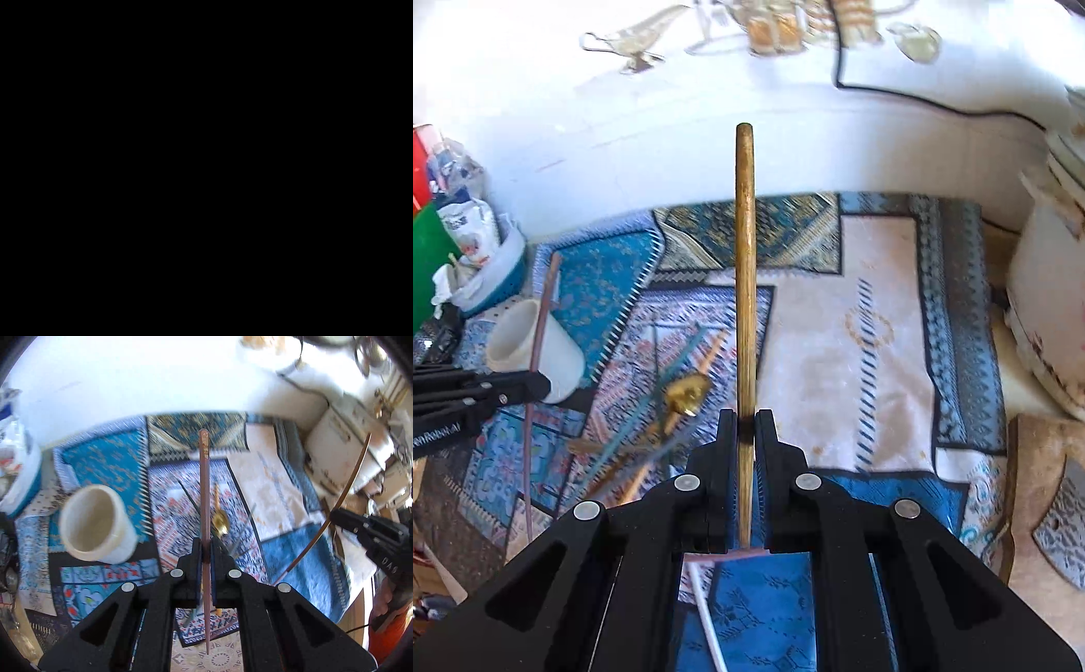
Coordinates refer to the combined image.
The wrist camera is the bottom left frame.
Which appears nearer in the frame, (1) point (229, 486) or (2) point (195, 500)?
(2) point (195, 500)

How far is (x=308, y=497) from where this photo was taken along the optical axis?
13.90 inches

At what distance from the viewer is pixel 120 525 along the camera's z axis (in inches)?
5.96

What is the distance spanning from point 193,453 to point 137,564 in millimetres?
250

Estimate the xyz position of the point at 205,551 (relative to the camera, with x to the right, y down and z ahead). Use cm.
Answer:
(-0.1, 3.5, 11.0)

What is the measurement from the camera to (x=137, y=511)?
0.255 m

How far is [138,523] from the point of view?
245 millimetres

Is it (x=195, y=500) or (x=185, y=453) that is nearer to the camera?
(x=195, y=500)

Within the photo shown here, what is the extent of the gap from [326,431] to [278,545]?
1.107 feet

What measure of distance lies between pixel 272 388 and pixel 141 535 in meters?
0.425

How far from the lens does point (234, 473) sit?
33.4 cm

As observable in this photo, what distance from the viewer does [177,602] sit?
0.067 meters

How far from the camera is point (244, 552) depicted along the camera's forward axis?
0.257 meters

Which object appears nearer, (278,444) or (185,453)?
(185,453)

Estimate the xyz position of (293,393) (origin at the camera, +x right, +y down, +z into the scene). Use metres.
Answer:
(0.230, -0.290, 0.301)

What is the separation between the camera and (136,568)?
8.38 inches

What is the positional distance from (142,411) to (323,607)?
0.591 meters

